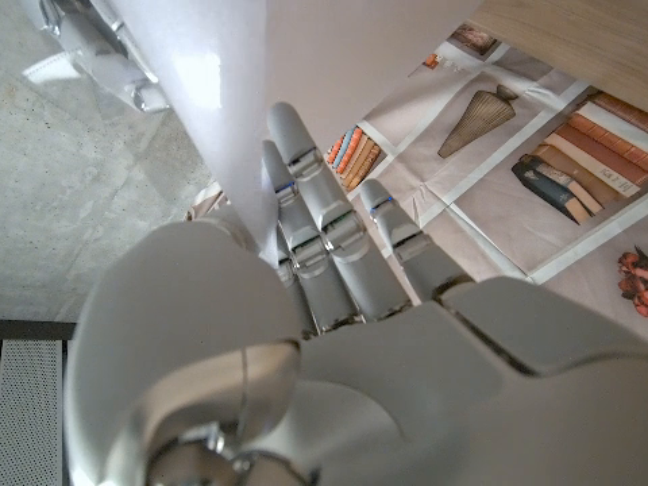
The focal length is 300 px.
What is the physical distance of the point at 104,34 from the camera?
0.18 m

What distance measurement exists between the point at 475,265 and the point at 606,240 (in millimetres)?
148

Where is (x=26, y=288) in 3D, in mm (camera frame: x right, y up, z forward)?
(-1059, -147, 952)

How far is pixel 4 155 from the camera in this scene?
69.2 centimetres

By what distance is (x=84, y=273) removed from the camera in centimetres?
104.1

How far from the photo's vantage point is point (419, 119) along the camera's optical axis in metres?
0.63

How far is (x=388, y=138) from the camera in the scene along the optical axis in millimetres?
661

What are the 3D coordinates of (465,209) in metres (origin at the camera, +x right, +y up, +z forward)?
(0.233, 0.050, 0.538)

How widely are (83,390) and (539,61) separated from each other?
685 millimetres

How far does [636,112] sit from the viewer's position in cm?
45.1

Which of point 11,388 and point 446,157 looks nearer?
point 446,157

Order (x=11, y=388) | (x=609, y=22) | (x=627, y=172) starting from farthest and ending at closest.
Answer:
1. (x=11, y=388)
2. (x=627, y=172)
3. (x=609, y=22)

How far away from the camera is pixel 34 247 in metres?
0.88

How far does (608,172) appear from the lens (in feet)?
1.48

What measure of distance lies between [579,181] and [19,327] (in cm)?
164.9

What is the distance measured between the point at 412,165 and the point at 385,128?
0.11 m

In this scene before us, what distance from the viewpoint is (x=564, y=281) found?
1.450 feet

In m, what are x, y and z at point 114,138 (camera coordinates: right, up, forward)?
(-0.606, 0.277, 0.809)

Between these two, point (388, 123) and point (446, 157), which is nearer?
point (446, 157)

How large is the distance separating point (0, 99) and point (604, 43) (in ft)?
3.65

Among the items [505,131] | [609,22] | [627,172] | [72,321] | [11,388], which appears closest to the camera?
[609,22]

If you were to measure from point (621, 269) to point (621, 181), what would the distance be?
10.8 cm
